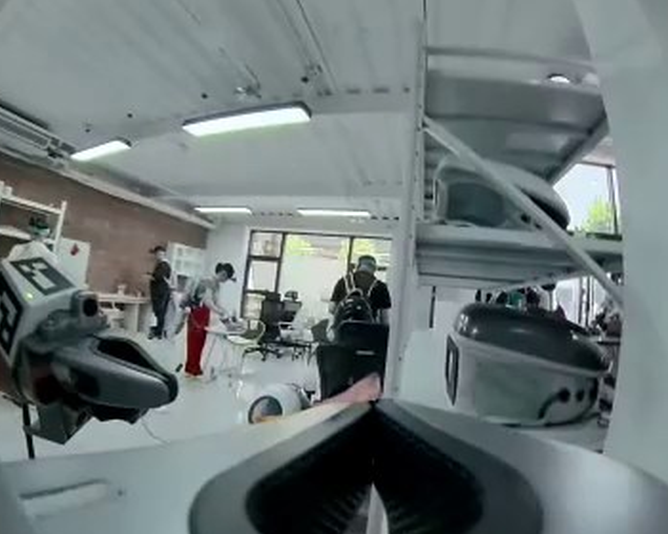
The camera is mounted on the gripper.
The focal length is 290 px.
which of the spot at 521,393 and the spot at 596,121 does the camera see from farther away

the spot at 596,121

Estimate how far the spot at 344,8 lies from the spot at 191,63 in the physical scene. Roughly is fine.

approx. 1.4 meters

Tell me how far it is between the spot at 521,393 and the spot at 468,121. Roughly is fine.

approx. 0.8 meters

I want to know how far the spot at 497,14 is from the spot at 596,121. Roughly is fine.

approx. 1.2 meters

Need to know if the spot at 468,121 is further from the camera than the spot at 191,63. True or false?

false

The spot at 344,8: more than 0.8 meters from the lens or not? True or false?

true

